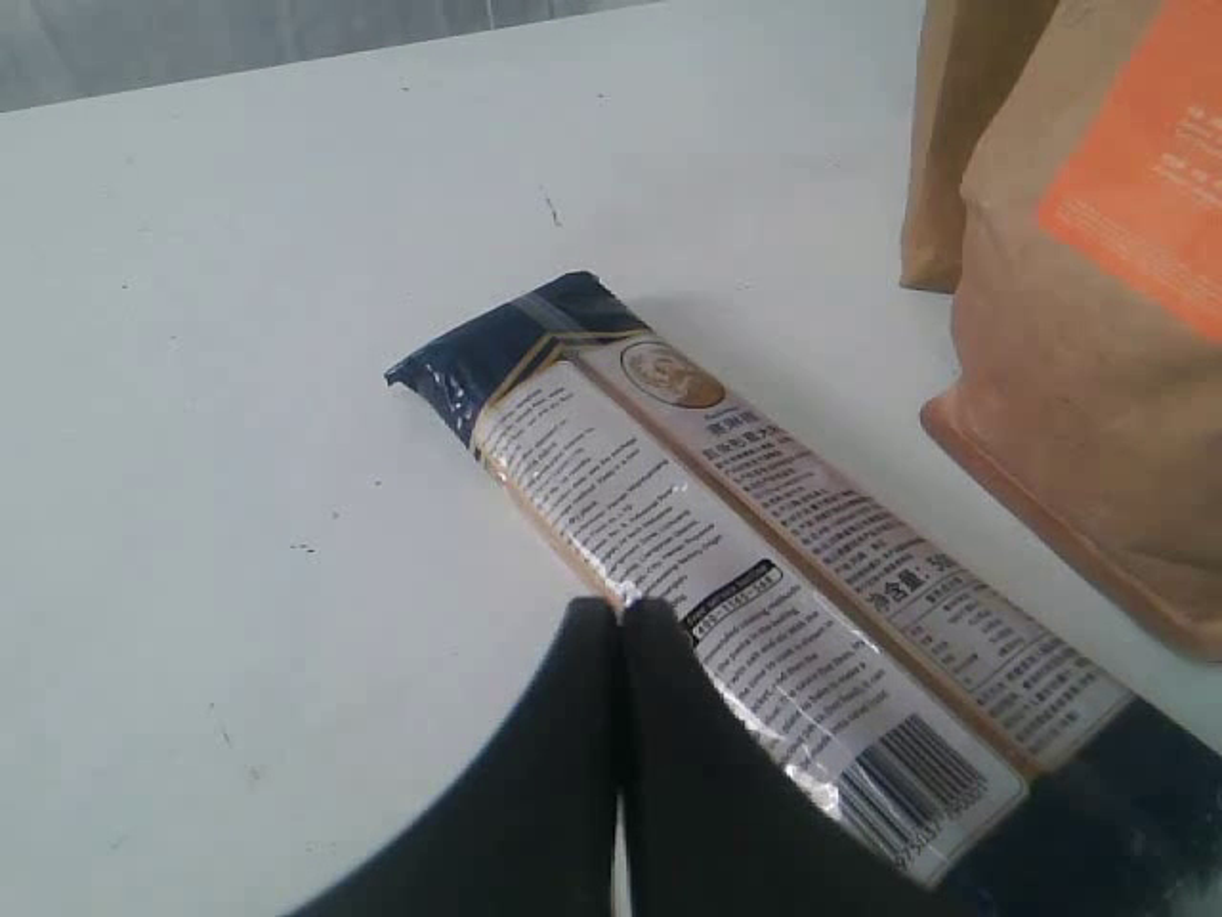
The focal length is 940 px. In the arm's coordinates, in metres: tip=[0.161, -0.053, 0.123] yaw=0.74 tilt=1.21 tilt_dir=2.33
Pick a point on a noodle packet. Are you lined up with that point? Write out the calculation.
Noodle packet: at (764, 553)
Spot straight below the gripper: below the image
Gap right in the image ~ 0.037 m
Gap up in the image ~ 0.107 m
Image right, in the arm's axes = (cos(yaw), sin(yaw)) = (cos(0.74), sin(0.74)) = (0.738, 0.674)
Image up, in the arm's axes = (-sin(yaw), cos(yaw)) = (-0.674, 0.738)
Move = gap right * image right + gap up * image up = 0.037 * (0.738, 0.674) + 0.107 * (-0.674, 0.738) = (-0.045, 0.104) m
Target = tip + move = (0.161, -0.053) + (-0.045, 0.104) = (0.116, 0.051) m
Distance to move = sqrt((-0.045)**2 + 0.104**2) = 0.113 m
Lined up (within 0.02 m)? 0.113 >= 0.02, so no
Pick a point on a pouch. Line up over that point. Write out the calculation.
Pouch: at (1106, 344)
Spot straight below the gripper: below the image
Gap right in the image ~ 0.125 m
Gap up in the image ~ 0.130 m
Image right, in the arm's axes = (cos(yaw), sin(yaw)) = (cos(0.74), sin(0.74)) = (0.738, 0.674)
Image up, in the arm's axes = (-sin(yaw), cos(yaw)) = (-0.674, 0.738)
Move = gap right * image right + gap up * image up = 0.125 * (0.738, 0.674) + 0.130 * (-0.674, 0.738) = (0.005, 0.180) m
Target = tip + move = (0.161, -0.053) + (0.005, 0.180) = (0.166, 0.127) m
Distance to move = sqrt(0.005**2 + 0.180**2) = 0.180 m
Lined up already (within 0.02 m)? 0.180 >= 0.02, so no
